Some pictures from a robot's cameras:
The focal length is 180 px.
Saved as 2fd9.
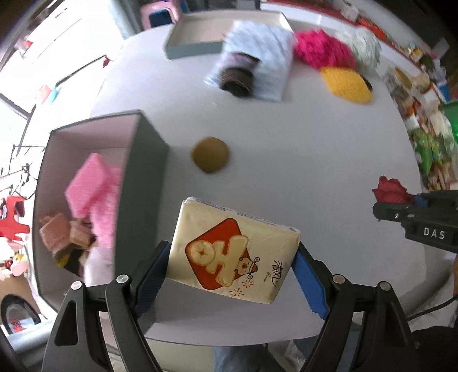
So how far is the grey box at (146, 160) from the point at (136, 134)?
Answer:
3.6 centimetres
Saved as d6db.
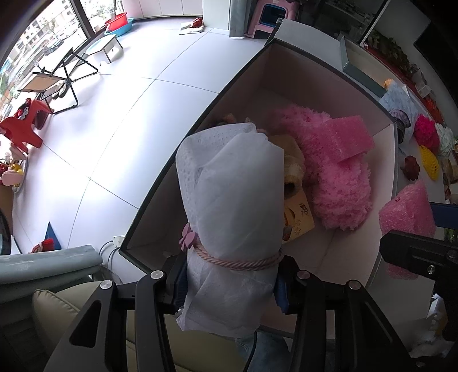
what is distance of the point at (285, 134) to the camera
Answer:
17.9 centimetres
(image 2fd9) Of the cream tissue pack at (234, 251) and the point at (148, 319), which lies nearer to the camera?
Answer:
The cream tissue pack at (234, 251)
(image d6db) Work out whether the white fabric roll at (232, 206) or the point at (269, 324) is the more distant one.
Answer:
The point at (269, 324)
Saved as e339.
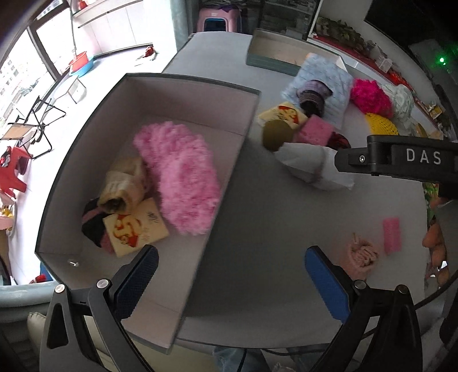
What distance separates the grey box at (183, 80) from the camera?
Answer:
17.5 centimetres
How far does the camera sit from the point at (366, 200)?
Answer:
23.8 centimetres
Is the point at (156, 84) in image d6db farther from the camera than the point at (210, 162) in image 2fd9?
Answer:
Yep
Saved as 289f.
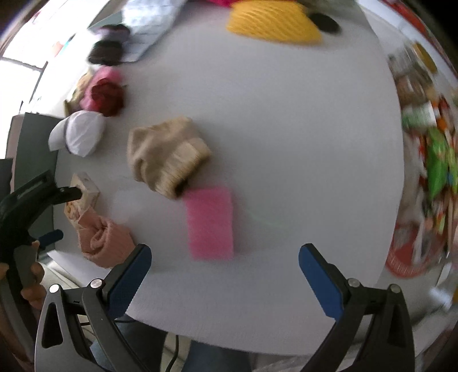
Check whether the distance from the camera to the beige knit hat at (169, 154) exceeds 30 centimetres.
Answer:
Nope
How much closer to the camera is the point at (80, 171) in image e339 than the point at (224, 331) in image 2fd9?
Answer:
2.8 centimetres
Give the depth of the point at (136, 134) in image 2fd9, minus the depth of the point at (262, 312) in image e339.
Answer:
-3.9 centimetres
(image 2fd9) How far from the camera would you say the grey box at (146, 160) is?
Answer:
17.7 centimetres
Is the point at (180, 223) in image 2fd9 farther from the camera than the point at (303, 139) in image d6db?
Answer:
Nope
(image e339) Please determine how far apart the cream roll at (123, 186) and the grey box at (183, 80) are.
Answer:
14.1 centimetres
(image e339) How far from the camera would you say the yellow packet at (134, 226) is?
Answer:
17.8 centimetres
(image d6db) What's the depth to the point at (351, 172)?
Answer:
14.3 centimetres
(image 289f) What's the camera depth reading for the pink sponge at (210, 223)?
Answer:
16.7 centimetres
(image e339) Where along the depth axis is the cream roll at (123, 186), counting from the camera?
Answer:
16.1 centimetres
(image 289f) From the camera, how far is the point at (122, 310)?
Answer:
6.1 centimetres
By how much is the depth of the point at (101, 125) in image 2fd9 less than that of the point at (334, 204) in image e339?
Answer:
8.2 centimetres
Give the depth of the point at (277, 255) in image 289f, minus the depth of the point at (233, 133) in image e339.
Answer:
-7.9 centimetres
